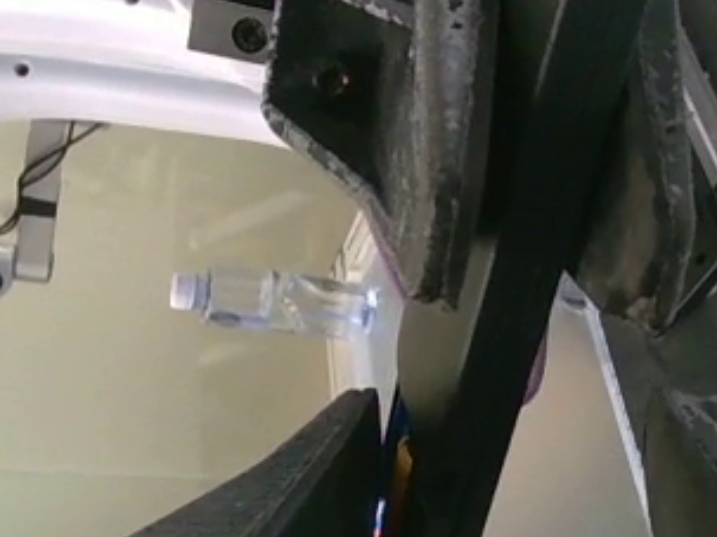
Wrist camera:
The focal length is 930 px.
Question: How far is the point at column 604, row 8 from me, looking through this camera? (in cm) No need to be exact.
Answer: 9 centimeters

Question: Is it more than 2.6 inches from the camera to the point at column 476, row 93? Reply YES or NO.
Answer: YES

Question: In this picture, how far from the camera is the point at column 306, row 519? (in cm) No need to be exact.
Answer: 10 centimeters

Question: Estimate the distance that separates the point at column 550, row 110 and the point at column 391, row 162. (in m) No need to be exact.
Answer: 0.05 meters

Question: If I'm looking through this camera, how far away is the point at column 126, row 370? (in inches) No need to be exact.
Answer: 67 inches

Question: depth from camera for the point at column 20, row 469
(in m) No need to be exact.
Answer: 1.59 meters

